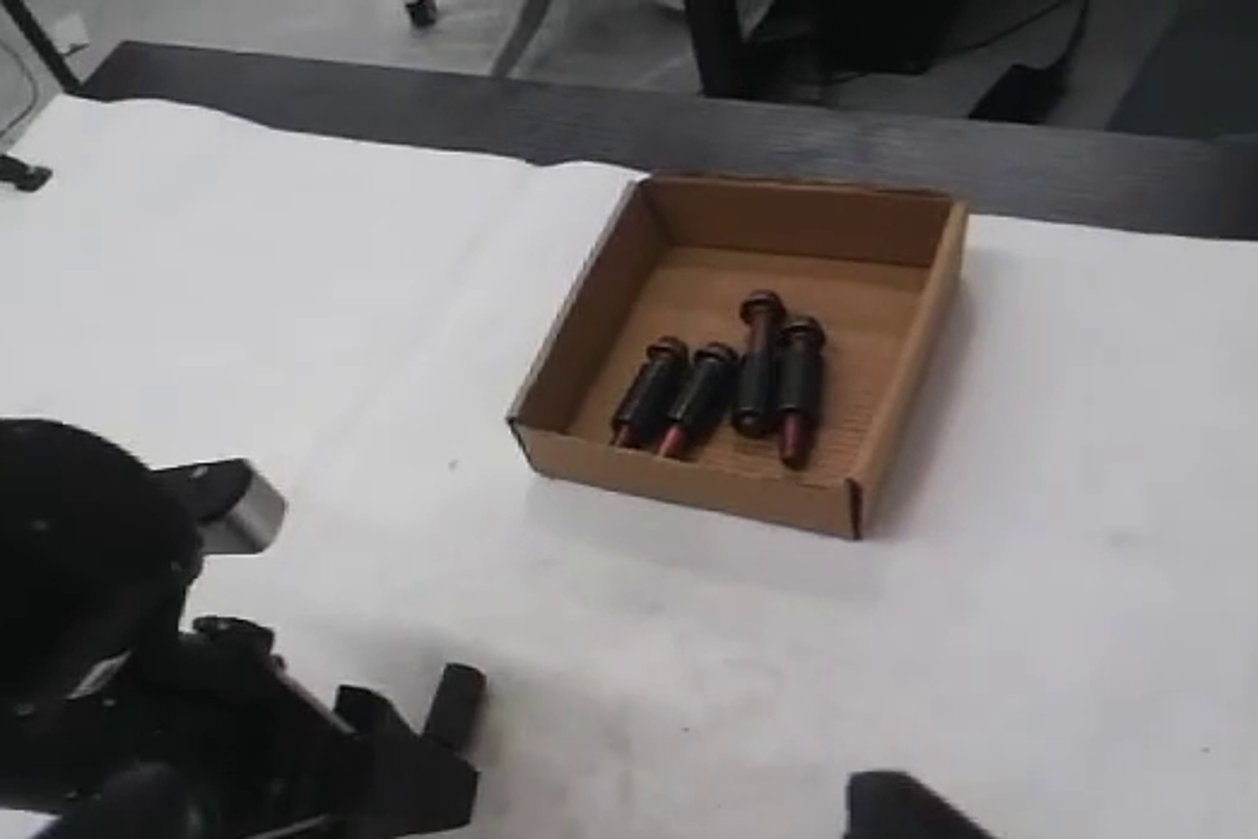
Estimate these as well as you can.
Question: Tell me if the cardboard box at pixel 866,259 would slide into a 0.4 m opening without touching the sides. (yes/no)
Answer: yes

